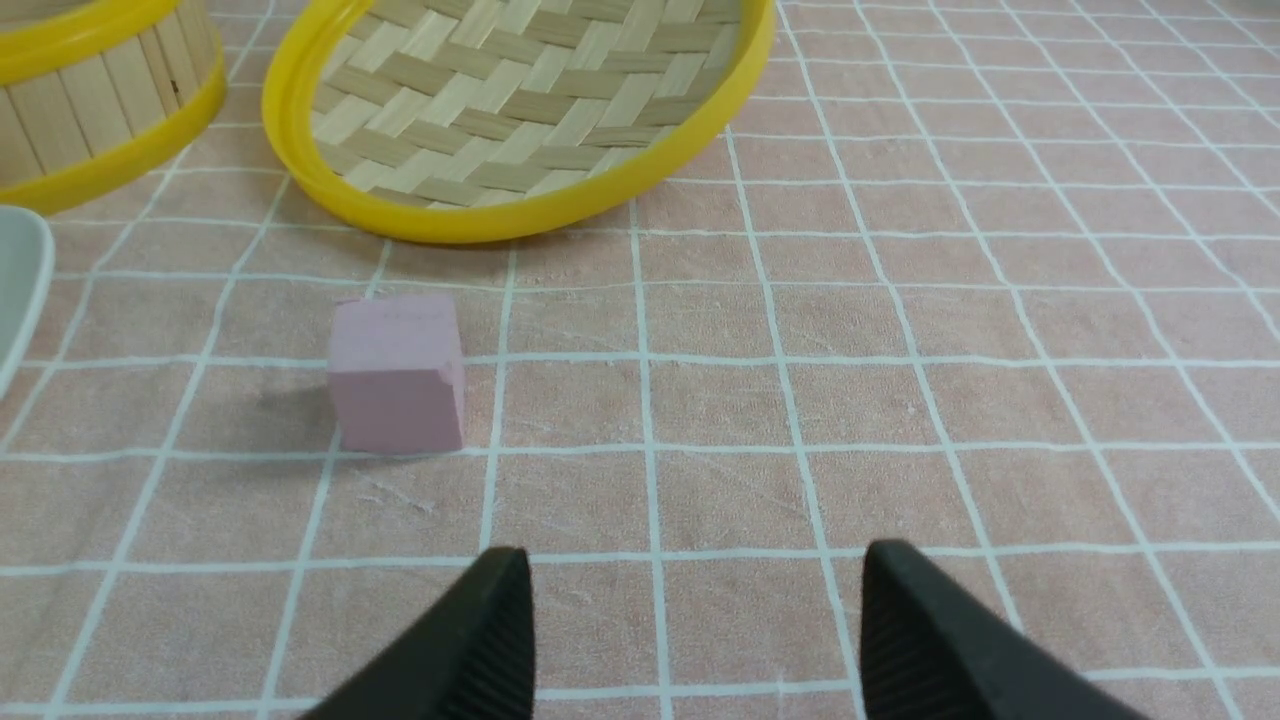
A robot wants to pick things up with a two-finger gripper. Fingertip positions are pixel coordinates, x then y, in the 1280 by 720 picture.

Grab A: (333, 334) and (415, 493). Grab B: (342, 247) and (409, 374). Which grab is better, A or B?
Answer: A

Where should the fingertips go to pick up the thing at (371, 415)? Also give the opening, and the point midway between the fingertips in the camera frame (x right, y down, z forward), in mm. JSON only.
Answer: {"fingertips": [[309, 404], [499, 391]], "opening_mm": 57, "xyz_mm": [-79, 7, 282]}

